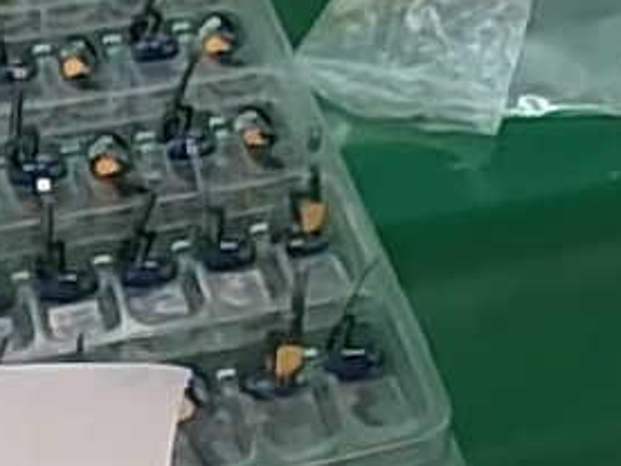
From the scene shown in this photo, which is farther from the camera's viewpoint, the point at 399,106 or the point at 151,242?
the point at 399,106

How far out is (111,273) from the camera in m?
0.397

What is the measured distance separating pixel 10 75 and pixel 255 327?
0.132 meters

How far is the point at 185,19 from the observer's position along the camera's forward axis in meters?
0.473

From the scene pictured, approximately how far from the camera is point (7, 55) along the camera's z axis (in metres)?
0.455

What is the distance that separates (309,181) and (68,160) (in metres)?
0.077

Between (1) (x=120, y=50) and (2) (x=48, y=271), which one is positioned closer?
(2) (x=48, y=271)

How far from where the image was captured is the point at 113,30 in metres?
0.471

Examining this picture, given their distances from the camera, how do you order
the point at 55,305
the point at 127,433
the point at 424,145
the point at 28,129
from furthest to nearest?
1. the point at 424,145
2. the point at 28,129
3. the point at 55,305
4. the point at 127,433

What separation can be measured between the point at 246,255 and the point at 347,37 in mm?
127

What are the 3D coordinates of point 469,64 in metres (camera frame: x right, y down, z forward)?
(0.055, -0.059, 0.487)

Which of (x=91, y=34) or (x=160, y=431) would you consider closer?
(x=160, y=431)

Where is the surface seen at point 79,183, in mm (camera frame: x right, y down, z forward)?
(-72, -16, 424)

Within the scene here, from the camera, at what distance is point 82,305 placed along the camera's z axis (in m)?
0.389

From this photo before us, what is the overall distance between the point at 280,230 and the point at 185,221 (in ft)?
0.095

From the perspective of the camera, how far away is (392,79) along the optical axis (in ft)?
1.609

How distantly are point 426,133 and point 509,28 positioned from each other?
5.1 cm

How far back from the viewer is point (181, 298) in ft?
1.296

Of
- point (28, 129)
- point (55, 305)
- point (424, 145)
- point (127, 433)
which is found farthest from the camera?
point (424, 145)

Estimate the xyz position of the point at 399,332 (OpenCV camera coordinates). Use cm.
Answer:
(2.5, 2.8, 38.1)

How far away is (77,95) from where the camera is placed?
1.455 feet

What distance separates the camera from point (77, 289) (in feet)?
1.288

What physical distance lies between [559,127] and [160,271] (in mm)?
165
